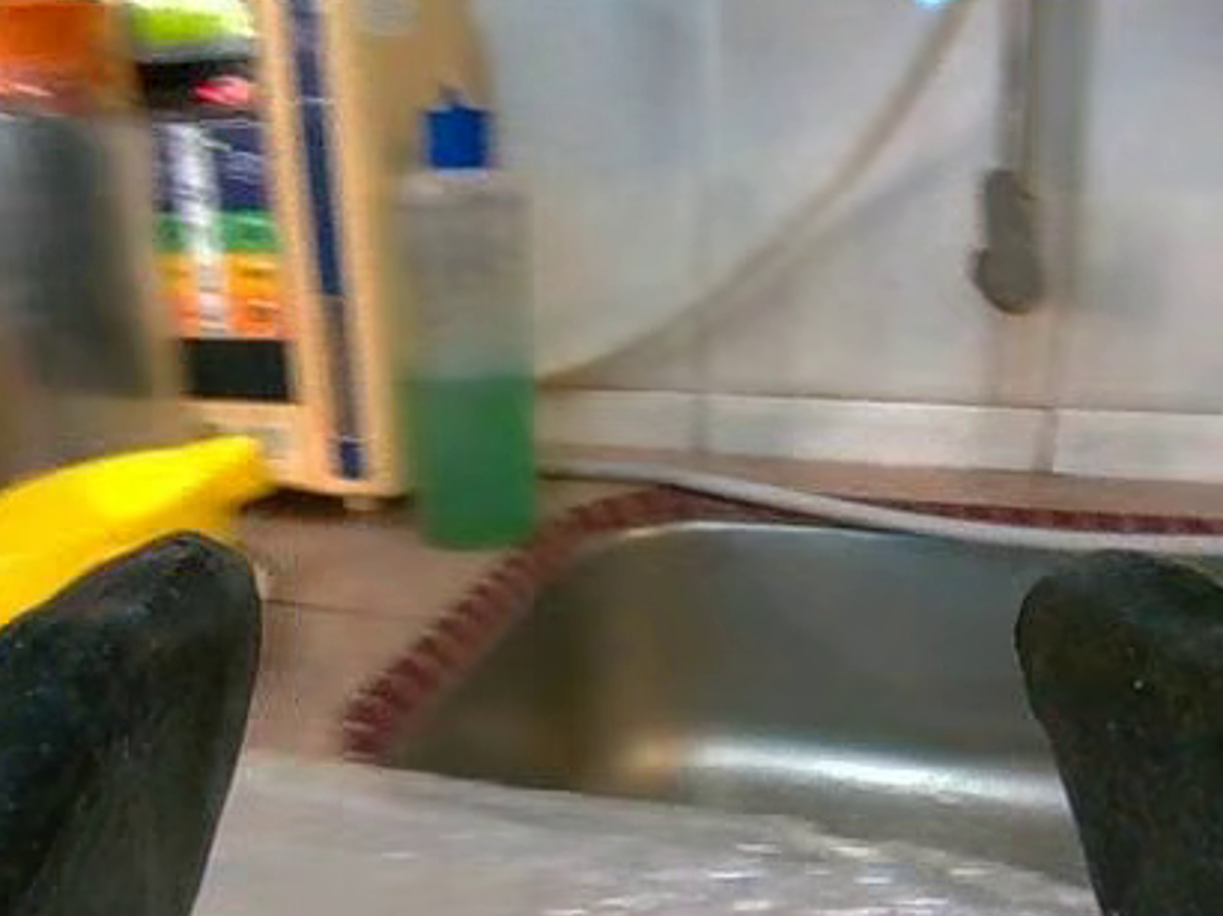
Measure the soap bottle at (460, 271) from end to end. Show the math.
True size ≈ 20.0 cm
Edges: (452, 96), (475, 546)
Size in pixels = √((475 - 452)² + (546 - 96)²) = 451 px
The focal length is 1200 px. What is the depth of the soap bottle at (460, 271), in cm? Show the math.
Depth = focal length × true size / size in pixels = 1200 × 20.0 / 451 = 53.2 cm
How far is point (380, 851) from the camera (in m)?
0.296
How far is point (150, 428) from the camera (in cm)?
57.9
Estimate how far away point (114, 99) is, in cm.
52.9
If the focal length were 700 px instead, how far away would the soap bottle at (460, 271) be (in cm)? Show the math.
Depth = focal length × true size / size in pixels = 700 × 20.0 / 451 = 31.0 cm
